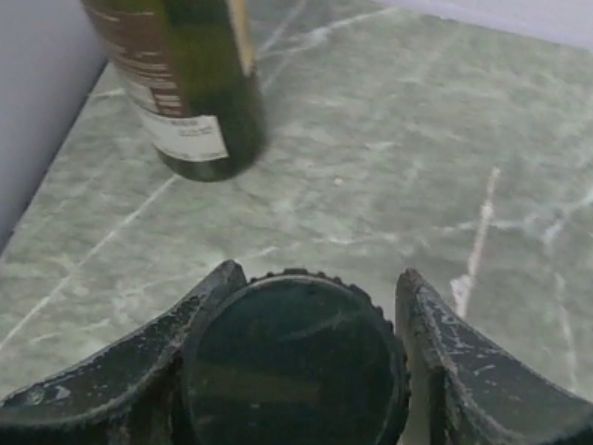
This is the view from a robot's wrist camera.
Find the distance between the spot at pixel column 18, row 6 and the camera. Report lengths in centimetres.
40.6 centimetres
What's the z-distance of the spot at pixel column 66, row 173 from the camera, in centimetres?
43.5 centimetres
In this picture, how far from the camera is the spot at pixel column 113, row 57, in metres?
0.319 metres
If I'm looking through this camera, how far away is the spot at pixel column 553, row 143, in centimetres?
41.8 centimetres
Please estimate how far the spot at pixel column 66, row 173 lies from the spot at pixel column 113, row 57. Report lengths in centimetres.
13.9 centimetres
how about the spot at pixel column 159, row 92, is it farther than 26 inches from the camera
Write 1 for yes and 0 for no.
0
